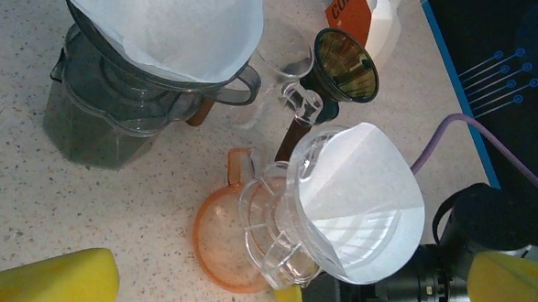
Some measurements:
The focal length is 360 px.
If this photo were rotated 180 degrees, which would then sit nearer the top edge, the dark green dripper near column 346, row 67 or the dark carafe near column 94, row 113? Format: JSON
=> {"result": "the dark carafe"}
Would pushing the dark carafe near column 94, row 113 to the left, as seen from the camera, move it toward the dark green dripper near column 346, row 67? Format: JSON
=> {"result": "no"}
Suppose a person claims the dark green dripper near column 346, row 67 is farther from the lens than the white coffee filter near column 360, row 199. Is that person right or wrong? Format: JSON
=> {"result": "right"}
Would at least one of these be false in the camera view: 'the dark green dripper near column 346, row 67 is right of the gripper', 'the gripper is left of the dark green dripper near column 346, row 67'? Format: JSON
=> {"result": "no"}
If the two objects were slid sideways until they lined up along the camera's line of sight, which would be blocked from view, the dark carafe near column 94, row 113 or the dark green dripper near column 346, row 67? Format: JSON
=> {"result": "the dark green dripper"}
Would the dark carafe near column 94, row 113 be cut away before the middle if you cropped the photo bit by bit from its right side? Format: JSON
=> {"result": "no"}
